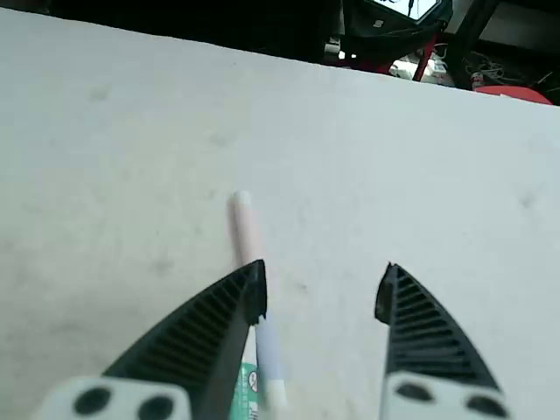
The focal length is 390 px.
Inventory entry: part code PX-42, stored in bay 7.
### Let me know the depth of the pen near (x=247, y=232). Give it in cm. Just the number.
24.8

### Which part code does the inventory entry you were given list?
PX-42

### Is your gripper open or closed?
It is open, with a clear gap between the two fingers.

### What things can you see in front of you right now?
I can see a slim pink, white and pale blue stick like a pen or marker, a partly hidden white and green object beside it, a pale tabletop, my two dark gripper fingers, and some dark and red items beyond the table's edge.

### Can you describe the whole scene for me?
I am looking across a pale, lightly smudged tabletop with my two dark gripper fingers reaching in from the bottom. A slim, light-coloured stick lies near my left finger, with a white and green object partly hidden next to it. Past the far edge of the table there is a dark, cluttered background with some red in it.

